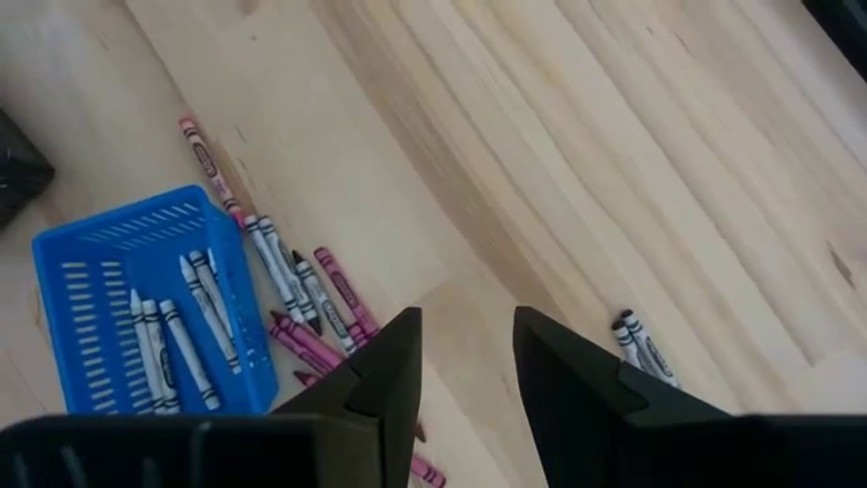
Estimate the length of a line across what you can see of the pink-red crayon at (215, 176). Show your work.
Physical span ≈ 9.5 cm
Edges: (183, 117), (243, 228)
Span in pixels = √((243 − 183)² + (228 − 117)²) = 126 px
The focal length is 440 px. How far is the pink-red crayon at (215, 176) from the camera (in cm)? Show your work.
Distance from the camera = focal length × physical span / span in pixels = 440 × 9.5 / 126 = 33.2 cm
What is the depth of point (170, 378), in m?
0.30
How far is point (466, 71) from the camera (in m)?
0.31
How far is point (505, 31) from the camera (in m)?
0.31
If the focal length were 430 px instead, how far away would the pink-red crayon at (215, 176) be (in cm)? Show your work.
Distance from the camera = focal length × physical span / span in pixels = 430 × 9.5 / 126 = 32.4 cm
